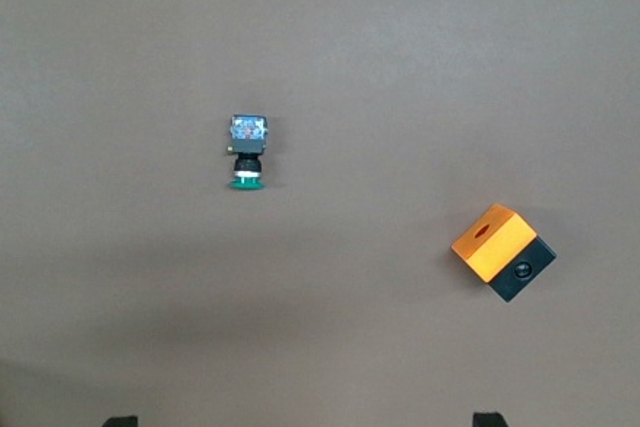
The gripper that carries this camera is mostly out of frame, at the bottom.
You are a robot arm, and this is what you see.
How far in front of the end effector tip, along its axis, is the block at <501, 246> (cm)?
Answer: About 41.2 cm
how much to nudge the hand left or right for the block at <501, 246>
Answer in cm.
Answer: 17.6 cm to the right
